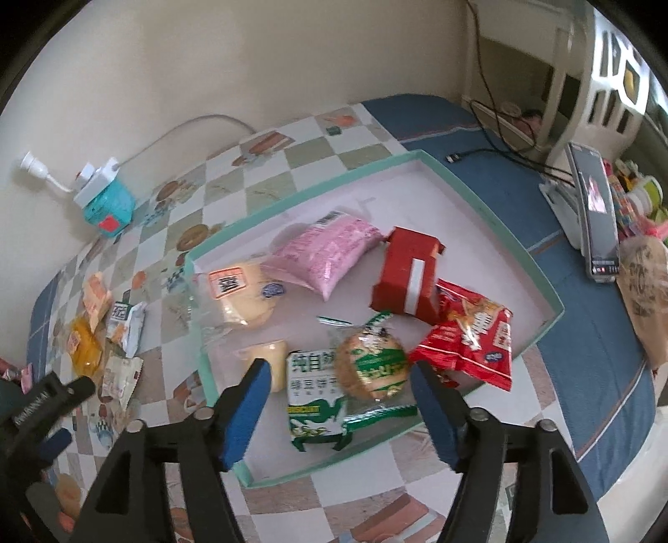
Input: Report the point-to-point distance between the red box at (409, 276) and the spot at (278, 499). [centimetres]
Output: 20.6 centimeters
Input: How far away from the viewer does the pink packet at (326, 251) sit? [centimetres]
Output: 18.1 centimeters
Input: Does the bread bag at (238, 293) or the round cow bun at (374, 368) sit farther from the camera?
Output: The bread bag
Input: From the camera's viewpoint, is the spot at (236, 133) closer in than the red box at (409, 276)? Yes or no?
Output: No
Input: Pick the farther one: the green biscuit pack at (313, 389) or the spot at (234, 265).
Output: The spot at (234, 265)
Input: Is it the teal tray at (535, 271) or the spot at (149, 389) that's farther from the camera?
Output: The spot at (149, 389)
